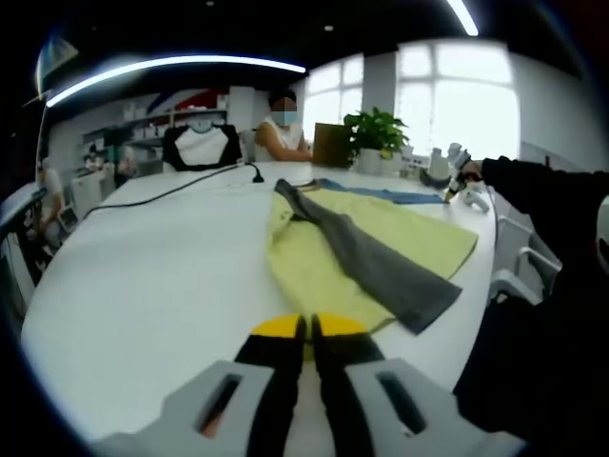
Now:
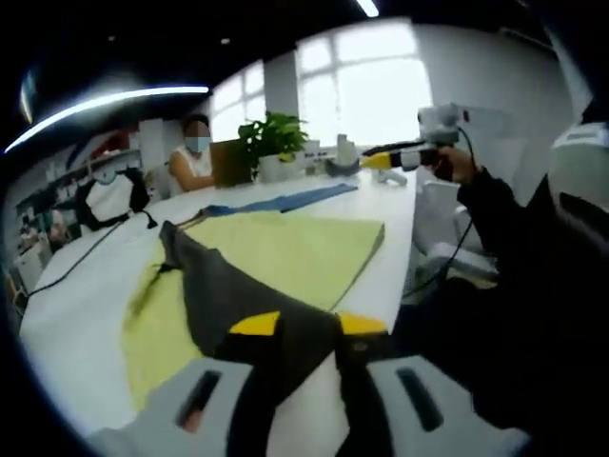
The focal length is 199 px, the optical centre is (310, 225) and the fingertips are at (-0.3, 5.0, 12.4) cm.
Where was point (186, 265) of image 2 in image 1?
[324, 220]
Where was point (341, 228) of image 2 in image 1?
[446, 230]
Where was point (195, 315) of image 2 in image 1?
[347, 261]
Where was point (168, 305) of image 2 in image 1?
[310, 249]
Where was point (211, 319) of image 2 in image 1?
[364, 267]
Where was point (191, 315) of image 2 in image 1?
[343, 261]
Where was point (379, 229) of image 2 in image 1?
[475, 239]
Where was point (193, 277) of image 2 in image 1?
[337, 231]
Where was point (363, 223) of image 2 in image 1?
[463, 230]
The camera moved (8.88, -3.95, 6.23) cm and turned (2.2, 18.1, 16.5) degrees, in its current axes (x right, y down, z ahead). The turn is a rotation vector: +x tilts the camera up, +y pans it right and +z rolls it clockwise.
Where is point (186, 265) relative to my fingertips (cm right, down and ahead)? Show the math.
Match in image 1: (324, 220)
Lens distortion: too large to triangulate
Estimated depth: about 21.9 cm
Right of the camera: about -16.0 cm
Down from the camera: about 5.1 cm
From the fingertips = (right, down, depth) - fingertips = (-16.0, 5.1, 21.9) - (-0.3, 5.0, 12.4) = (-15.7, 0.1, 9.5) cm
Between the fingers? no
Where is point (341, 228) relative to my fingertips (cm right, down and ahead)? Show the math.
Match in image 1: (446, 230)
Lens distortion: too large to triangulate
Estimated depth: about 29.4 cm
Right of the camera = (x - centre x) * depth / focal length = (341 - 310) * 29.4 / 199 = 4.6 cm
Down from the camera = (y - centre y) * depth / focal length = (228 - 225) * 29.4 / 199 = 0.4 cm
From the fingertips = (right, down, depth) - fingertips = (4.6, 0.4, 29.4) - (-0.3, 5.0, 12.4) = (4.9, -4.6, 17.0) cm
Between the fingers? no
